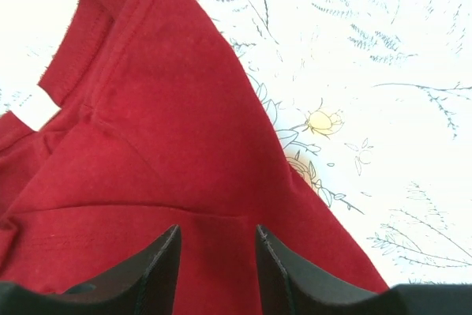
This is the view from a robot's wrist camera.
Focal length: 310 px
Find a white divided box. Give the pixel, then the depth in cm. Not visible.
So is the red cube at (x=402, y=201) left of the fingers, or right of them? Red cube not found.
Locate a red cloth and estimate the distance from the camera (cm). (x=165, y=158), 17.5 cm
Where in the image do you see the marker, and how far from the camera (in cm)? No marker in this image.
